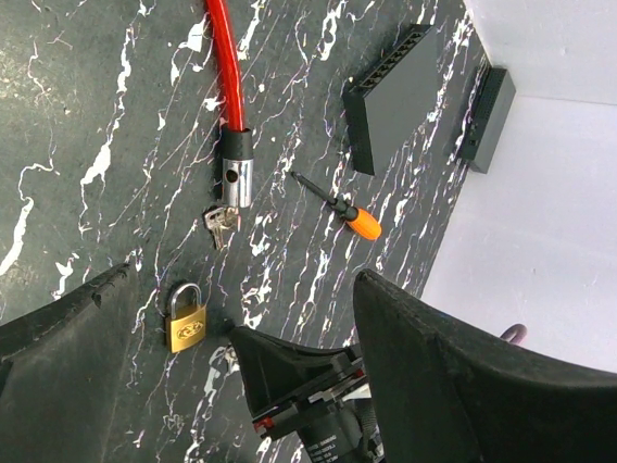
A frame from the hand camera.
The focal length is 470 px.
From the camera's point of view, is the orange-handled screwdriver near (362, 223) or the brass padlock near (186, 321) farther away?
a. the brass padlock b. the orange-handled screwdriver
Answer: b
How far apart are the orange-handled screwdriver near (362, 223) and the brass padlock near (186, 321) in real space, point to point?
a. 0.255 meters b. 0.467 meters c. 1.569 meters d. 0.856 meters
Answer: a
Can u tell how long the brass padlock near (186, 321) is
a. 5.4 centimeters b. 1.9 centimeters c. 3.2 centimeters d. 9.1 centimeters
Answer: a
